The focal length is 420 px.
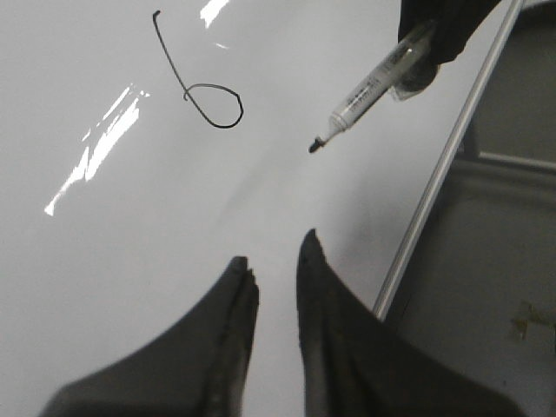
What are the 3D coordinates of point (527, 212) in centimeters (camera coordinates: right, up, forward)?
(66.9, -6.2, 115.4)

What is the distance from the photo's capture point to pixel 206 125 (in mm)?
375

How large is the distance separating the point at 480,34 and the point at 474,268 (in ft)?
2.36

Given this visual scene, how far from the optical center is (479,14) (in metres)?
0.23

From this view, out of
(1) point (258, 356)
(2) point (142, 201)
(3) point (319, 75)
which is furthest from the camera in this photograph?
(3) point (319, 75)

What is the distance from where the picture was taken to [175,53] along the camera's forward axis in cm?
36.9

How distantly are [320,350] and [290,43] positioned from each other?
1.229 feet

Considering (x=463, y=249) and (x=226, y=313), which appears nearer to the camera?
(x=226, y=313)

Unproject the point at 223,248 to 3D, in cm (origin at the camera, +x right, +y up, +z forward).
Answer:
(-4.8, -5.1, 37.2)

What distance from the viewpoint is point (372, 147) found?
1.491 feet

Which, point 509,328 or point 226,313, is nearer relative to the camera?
point 226,313

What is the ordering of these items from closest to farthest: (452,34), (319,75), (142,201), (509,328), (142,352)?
(142,352), (452,34), (142,201), (319,75), (509,328)

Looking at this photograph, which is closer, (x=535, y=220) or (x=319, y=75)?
(x=319, y=75)

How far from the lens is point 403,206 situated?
468 mm

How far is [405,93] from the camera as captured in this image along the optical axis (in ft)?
0.82

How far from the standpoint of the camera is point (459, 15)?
0.733 feet

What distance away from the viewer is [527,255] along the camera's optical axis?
1074 millimetres

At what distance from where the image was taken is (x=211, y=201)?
37.1cm

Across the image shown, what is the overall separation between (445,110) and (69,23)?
15.87 inches

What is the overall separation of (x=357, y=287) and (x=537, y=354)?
74.0cm

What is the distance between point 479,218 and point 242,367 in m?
1.23

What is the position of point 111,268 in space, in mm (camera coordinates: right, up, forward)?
(-130, -61, 332)

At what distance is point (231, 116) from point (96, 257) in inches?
6.42
